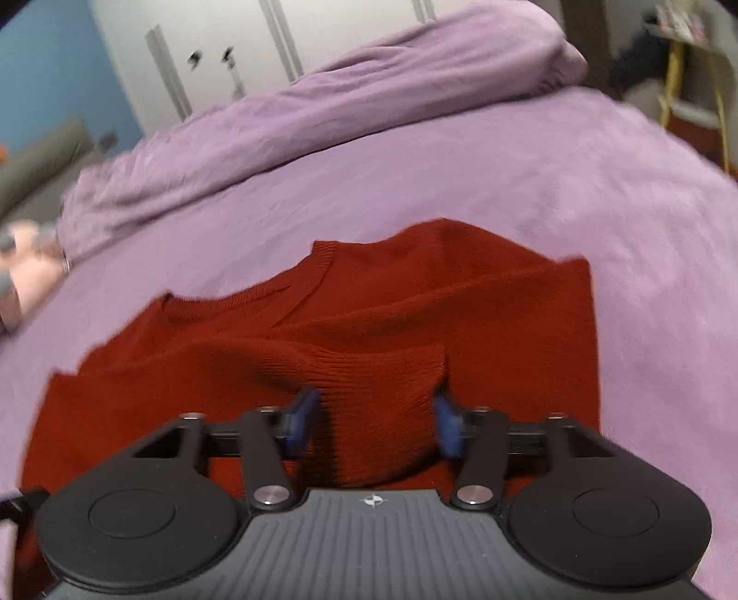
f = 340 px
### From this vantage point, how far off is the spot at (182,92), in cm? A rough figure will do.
167 centimeters

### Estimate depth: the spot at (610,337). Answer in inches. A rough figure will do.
6 inches

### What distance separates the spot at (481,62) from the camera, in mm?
473 millimeters

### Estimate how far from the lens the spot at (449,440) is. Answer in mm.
96 millimeters

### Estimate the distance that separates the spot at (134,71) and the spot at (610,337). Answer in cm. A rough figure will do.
281 centimeters

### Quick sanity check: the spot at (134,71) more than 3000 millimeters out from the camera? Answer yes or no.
no

